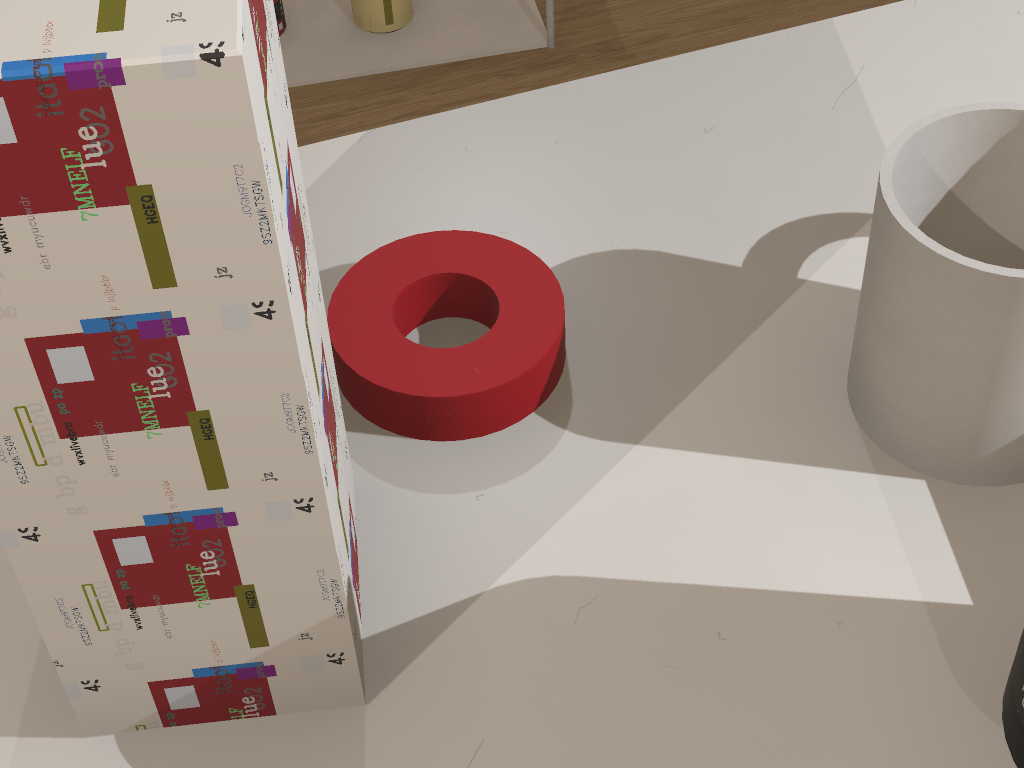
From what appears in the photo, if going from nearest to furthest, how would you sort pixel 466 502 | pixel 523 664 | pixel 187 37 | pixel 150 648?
pixel 187 37, pixel 150 648, pixel 523 664, pixel 466 502

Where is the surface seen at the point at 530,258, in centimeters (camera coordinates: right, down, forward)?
(0.6, -3.8, 50.9)

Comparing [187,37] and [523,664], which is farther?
[523,664]

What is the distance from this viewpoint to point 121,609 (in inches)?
15.13

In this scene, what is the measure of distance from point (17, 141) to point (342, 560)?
14.3 centimetres

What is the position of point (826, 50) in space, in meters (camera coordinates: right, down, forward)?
(0.114, -0.121, 0.607)

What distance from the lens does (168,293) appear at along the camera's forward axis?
31.5 cm

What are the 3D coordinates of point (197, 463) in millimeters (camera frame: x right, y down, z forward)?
(-66, 17, 351)

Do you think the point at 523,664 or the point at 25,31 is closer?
the point at 25,31

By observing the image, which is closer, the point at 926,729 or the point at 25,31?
the point at 25,31

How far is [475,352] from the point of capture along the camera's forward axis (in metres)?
0.48

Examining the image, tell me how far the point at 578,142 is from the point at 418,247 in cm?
9.1

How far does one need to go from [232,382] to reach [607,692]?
0.14m

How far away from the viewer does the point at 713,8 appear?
87.89 inches

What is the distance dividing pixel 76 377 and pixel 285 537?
0.07 metres

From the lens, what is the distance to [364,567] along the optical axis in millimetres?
455

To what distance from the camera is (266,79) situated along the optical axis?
32.1cm

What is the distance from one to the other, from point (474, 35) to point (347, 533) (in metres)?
1.85

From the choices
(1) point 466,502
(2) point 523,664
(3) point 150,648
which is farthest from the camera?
(1) point 466,502

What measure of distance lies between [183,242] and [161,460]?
0.06m

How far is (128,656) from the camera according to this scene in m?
0.40

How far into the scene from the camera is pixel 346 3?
226.3 cm

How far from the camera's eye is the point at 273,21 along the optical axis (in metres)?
0.35
